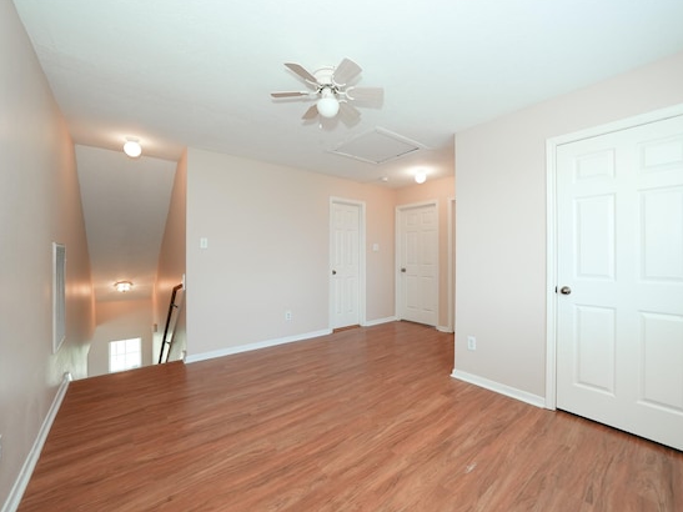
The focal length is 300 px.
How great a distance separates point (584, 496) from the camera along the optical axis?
1499 millimetres

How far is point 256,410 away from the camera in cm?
250

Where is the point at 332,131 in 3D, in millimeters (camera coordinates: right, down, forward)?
(-75, -1273, 3154)

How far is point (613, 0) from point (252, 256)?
3904 millimetres

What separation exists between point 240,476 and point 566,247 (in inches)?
108

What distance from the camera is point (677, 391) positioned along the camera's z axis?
1.80m

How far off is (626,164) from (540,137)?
636 millimetres

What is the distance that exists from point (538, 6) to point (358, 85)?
1.17 meters

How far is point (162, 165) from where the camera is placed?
4.31 meters

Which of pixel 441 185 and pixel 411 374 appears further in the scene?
pixel 441 185

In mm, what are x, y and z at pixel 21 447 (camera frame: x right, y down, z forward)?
(-1716, 1036, 1725)

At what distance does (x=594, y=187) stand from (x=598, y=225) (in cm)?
28

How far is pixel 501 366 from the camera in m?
2.68

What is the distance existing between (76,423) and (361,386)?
223cm

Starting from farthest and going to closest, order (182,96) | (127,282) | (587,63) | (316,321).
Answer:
(127,282) > (316,321) > (182,96) > (587,63)

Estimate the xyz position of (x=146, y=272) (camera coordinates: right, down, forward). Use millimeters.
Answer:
(-3771, 335, 6157)

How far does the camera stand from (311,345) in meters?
4.25

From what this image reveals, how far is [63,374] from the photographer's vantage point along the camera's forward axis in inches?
115

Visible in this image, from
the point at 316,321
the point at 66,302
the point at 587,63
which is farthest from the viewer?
the point at 316,321

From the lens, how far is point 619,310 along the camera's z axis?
2.04 metres

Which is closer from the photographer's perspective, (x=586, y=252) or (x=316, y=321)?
(x=586, y=252)

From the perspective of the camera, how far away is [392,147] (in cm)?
353
